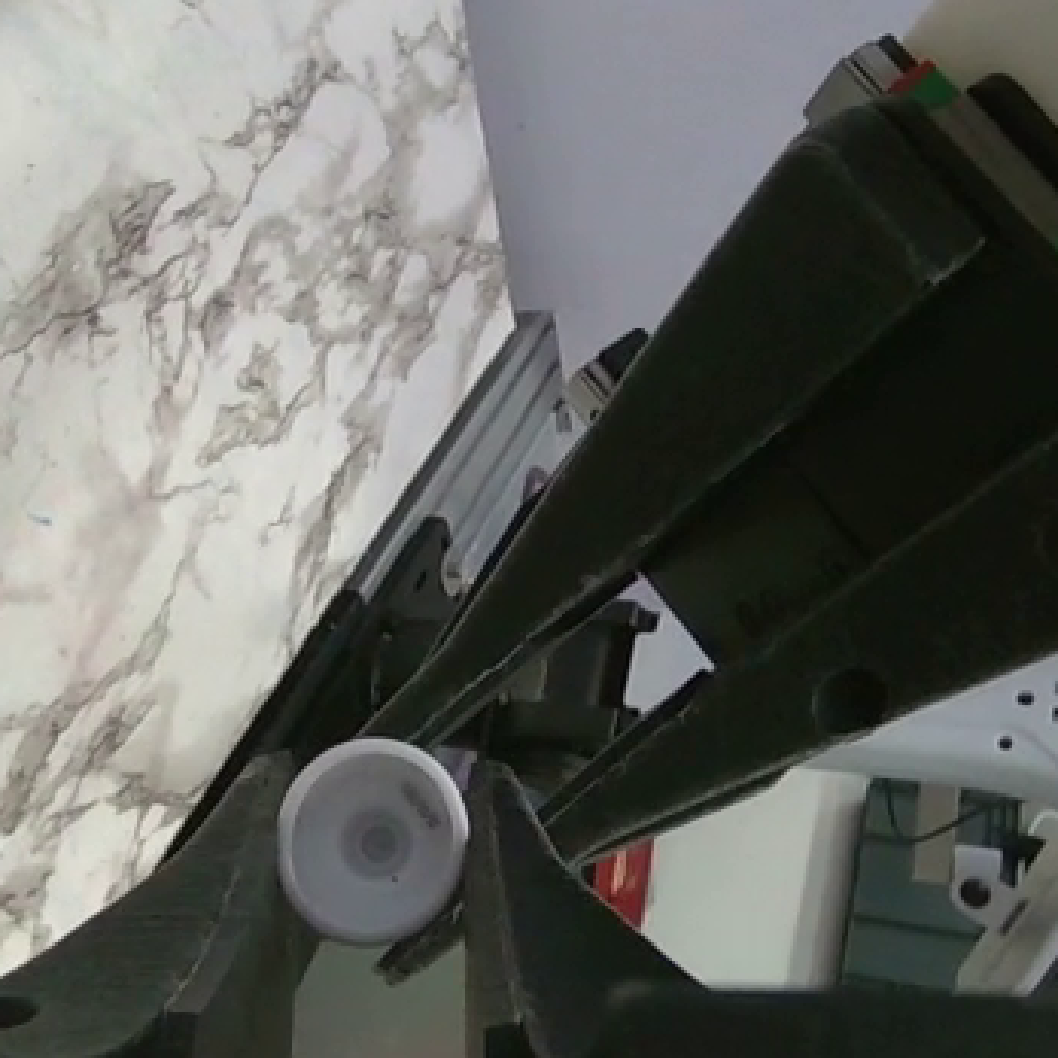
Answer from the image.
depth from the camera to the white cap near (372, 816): 4.7 in.
